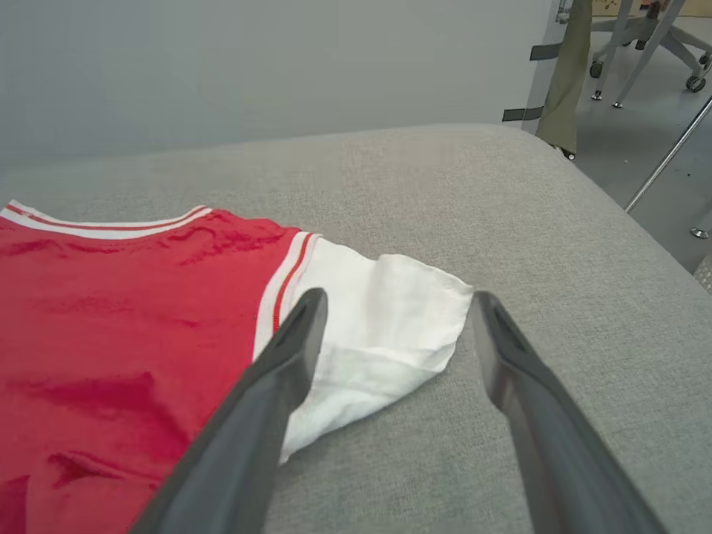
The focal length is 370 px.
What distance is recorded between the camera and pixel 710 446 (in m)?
0.159

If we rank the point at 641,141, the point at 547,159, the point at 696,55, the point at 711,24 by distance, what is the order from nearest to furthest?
the point at 547,159 < the point at 641,141 < the point at 696,55 < the point at 711,24

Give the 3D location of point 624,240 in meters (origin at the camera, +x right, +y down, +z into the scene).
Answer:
(0.210, -0.021, 0.266)

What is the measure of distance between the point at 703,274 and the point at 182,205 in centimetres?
78.3

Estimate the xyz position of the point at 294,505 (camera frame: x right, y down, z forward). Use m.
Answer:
(-0.025, 0.099, 0.152)

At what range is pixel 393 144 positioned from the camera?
1.212 ft

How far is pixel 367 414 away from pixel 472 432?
5.1 cm

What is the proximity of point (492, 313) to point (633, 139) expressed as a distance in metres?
1.414

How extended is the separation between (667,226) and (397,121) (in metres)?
0.722

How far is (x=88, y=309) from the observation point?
0.729ft

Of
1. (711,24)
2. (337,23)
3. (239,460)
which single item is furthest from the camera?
(711,24)

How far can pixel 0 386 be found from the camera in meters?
0.188

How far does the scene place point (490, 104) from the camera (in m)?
0.562

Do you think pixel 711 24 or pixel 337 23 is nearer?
pixel 337 23

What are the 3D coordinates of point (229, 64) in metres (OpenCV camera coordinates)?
(-0.174, -0.280, 0.512)

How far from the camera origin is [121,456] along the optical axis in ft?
0.541

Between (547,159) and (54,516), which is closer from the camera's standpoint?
(54,516)

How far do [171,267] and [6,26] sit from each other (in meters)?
0.499

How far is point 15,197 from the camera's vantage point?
0.327 m

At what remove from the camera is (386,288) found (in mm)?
212

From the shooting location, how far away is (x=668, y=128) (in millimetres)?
1142

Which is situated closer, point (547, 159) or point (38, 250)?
point (38, 250)
